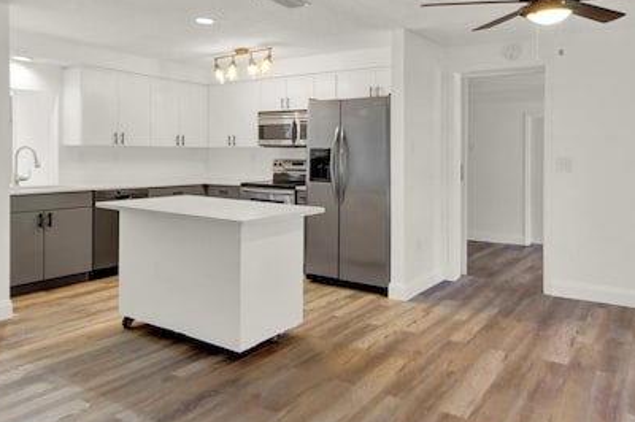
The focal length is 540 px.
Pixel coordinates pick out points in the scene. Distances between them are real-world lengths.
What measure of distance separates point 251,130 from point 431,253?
2.70m

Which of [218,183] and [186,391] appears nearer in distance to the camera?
[186,391]

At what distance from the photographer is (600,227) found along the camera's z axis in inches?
181

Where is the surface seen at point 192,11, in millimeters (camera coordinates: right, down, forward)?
(-954, -1535, 4125)

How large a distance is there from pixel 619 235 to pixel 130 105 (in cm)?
513

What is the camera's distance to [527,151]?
24.5ft

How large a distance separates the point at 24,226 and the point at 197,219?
2295mm

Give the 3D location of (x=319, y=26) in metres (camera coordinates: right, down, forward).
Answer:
(0.02, -1.57, 4.52)

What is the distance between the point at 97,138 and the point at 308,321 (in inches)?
128

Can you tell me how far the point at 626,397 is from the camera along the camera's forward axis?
2.82 meters

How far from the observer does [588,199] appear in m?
4.64

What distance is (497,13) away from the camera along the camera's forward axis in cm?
397

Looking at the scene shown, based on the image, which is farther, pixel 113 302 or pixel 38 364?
pixel 113 302

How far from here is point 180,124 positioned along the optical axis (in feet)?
21.8

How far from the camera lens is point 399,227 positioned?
4.74 metres

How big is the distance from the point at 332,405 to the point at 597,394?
143 cm

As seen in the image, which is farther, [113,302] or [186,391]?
[113,302]

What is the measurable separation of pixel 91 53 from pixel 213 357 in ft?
12.4

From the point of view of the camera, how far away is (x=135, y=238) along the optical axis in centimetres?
389

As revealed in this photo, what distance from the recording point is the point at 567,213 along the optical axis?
4754 millimetres

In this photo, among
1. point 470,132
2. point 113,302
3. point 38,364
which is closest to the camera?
point 38,364

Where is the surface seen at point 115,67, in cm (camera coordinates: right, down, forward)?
(-218, -156, 585)

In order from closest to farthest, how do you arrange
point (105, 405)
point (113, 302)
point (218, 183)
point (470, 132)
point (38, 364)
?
1. point (105, 405)
2. point (38, 364)
3. point (113, 302)
4. point (218, 183)
5. point (470, 132)
